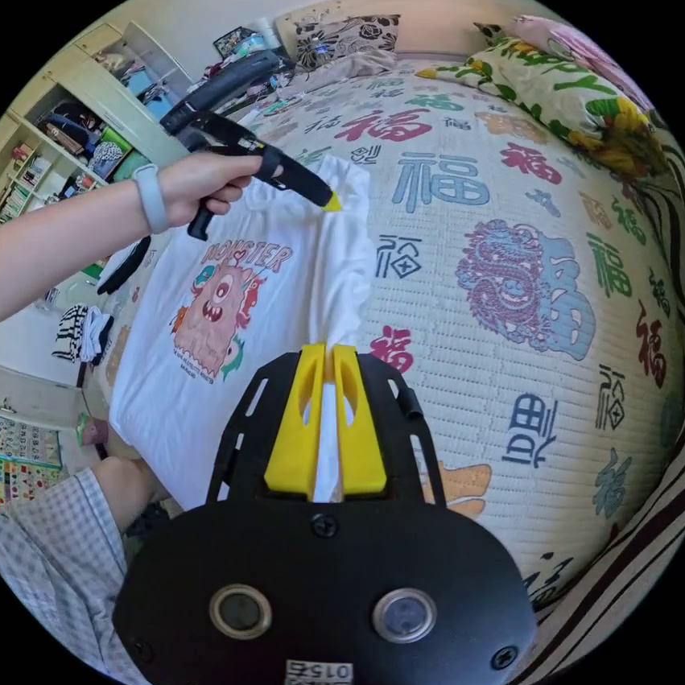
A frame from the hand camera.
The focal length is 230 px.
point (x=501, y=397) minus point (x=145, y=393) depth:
-19.4 cm
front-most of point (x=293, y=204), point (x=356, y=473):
point (x=356, y=473)
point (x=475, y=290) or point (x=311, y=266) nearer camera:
point (x=475, y=290)
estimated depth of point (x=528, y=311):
24.8 cm
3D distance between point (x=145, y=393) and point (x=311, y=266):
51.6 cm
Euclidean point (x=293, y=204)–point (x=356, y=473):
49.3 cm
